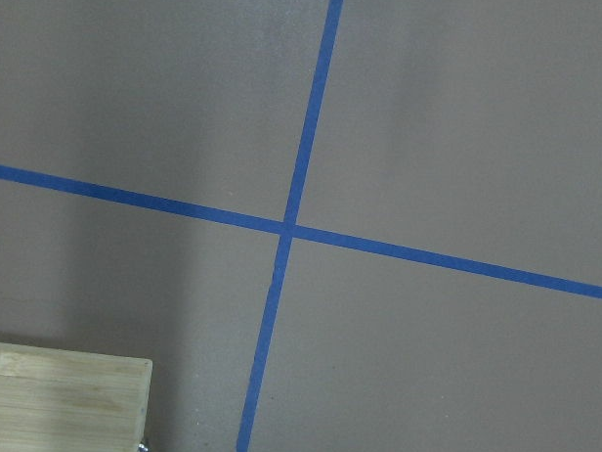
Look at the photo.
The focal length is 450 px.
[request] From where this photo was taken, how far away is pixel x=56, y=414? Use centimeters.
[reply] 33.2
[request] Is the camera more than 65 centimetres away from pixel x=169, y=259? (yes/no)
[reply] No.
[request] Tell me the distance from the viewpoint to pixel x=542, y=140. Use centimeters.
[reply] 37.3
[request] i need the depth for pixel x=342, y=55
Use centimeters.
[reply] 35.2
[request] Looking at this photo, what's the depth of pixel x=303, y=50? Use centimeters.
[reply] 34.8
